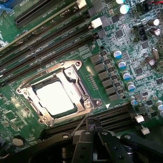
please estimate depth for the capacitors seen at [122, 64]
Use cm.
Approximately 13.9 cm.
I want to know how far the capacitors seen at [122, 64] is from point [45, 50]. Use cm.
About 8.6 cm apart.
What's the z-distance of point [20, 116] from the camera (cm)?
20.7 cm or so.
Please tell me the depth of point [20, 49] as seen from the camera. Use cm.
It's about 15.7 cm away.
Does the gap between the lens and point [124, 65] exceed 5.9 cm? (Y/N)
Y
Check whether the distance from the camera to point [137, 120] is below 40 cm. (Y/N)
Y
